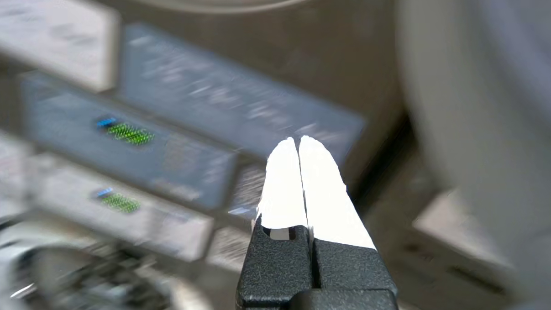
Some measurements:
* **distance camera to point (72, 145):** 41.9 centimeters
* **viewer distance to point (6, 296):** 70.6 centimeters
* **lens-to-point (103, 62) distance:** 34.6 centimeters
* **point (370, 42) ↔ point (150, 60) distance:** 23.8 centimeters
